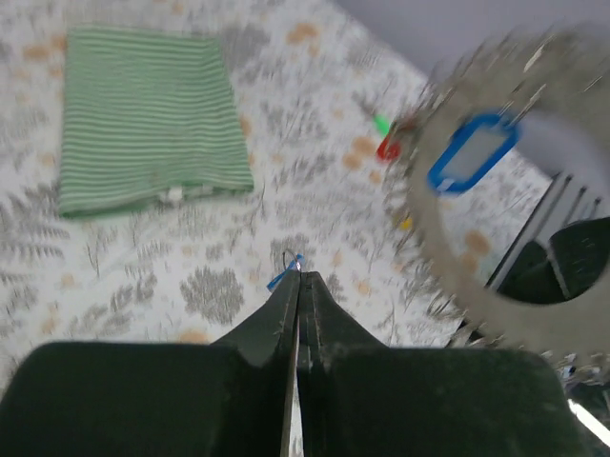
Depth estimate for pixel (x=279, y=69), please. 22.3 inches
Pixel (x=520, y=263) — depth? 19.5 inches
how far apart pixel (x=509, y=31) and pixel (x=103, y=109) 24.2 inches
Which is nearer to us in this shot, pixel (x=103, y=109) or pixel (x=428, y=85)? Pixel (x=103, y=109)
